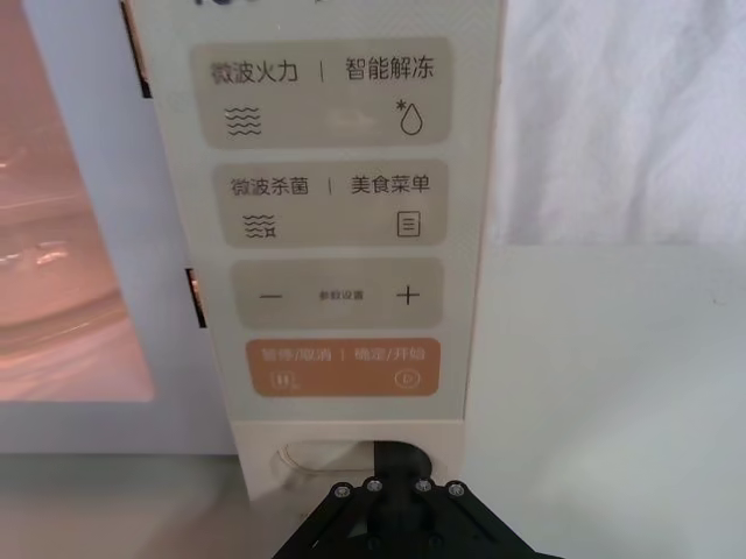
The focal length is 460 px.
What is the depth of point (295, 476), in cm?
16.8
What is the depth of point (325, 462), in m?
0.16
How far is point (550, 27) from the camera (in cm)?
40.5
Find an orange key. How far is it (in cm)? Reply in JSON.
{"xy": [340, 367], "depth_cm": 14.2}
